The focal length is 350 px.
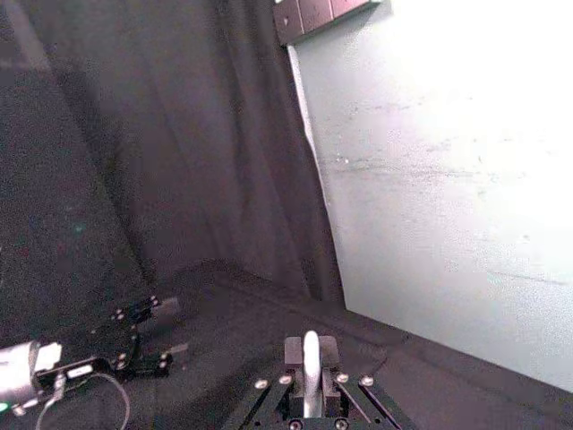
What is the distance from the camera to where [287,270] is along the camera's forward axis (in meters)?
0.994

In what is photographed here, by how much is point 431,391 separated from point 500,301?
0.407 m

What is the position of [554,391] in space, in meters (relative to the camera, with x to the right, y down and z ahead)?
(0.261, 0.171, 0.340)

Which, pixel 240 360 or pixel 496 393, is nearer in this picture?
pixel 496 393

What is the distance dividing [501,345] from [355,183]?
18.19 inches

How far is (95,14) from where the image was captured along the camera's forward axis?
0.727 meters

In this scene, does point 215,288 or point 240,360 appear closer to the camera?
point 240,360

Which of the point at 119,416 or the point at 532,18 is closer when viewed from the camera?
the point at 119,416

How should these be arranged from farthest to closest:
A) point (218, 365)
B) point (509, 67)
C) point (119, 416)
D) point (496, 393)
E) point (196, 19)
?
point (196, 19) → point (509, 67) → point (218, 365) → point (119, 416) → point (496, 393)

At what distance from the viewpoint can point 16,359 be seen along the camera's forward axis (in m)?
0.350

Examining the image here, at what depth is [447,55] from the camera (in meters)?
0.609

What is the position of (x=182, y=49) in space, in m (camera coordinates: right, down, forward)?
(-0.240, -0.383, 0.809)

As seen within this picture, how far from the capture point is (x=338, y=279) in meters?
1.002

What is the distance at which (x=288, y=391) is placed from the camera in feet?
0.404

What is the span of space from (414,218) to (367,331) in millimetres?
356

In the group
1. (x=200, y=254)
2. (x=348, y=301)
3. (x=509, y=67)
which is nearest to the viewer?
(x=509, y=67)

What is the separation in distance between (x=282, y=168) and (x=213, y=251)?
28.6 cm

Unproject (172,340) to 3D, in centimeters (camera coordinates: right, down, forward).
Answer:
(-19.2, 21.1, 59.2)

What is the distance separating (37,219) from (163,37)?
0.479m

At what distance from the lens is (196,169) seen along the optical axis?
0.877m

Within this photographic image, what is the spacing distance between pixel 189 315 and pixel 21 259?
0.374 meters

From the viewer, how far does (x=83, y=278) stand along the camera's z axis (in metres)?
0.781

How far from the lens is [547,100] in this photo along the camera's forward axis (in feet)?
1.728
